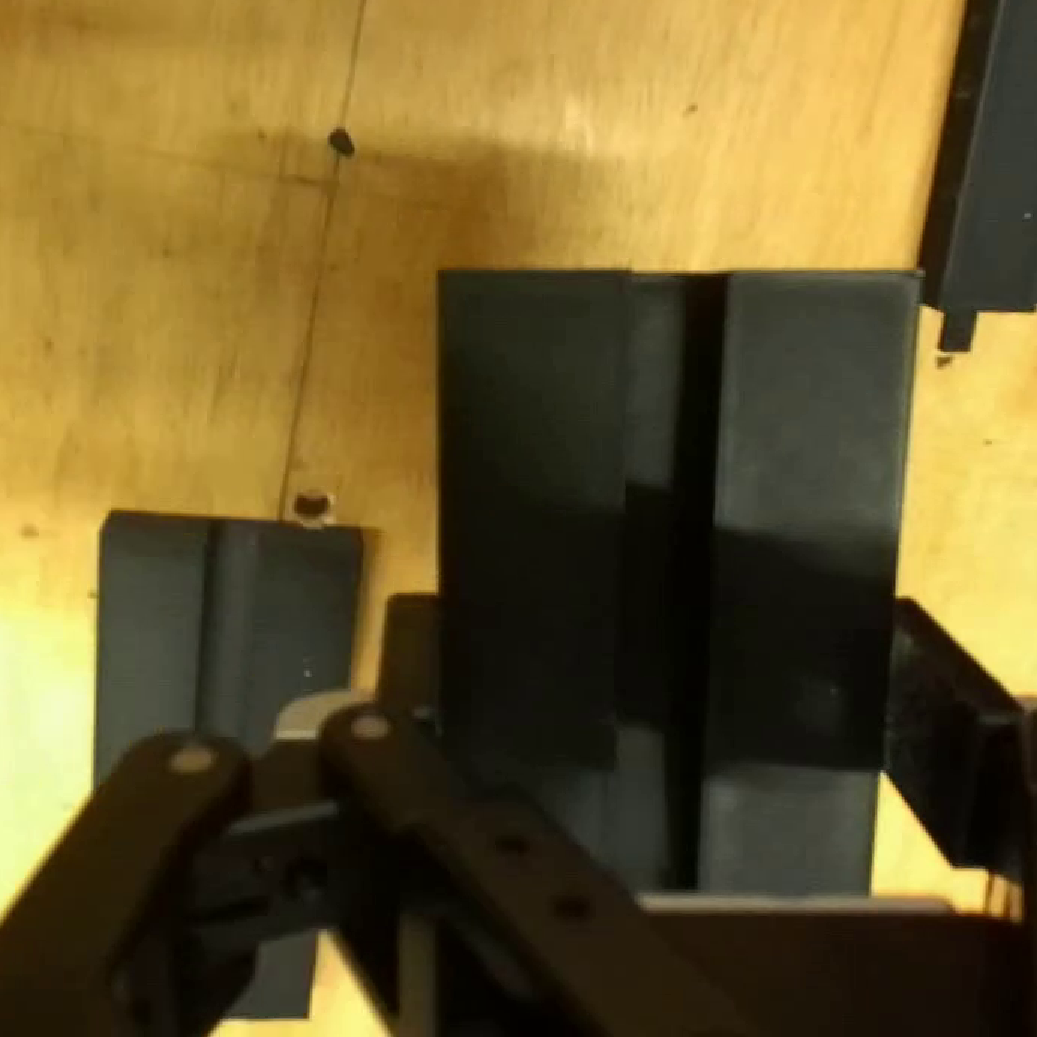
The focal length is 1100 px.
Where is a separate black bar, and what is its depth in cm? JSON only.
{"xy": [1003, 105], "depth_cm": 25.7}
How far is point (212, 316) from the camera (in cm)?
26.2
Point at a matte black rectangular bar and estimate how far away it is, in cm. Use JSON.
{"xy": [815, 387], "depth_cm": 14.1}
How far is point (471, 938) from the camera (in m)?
0.089
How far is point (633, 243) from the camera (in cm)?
26.6
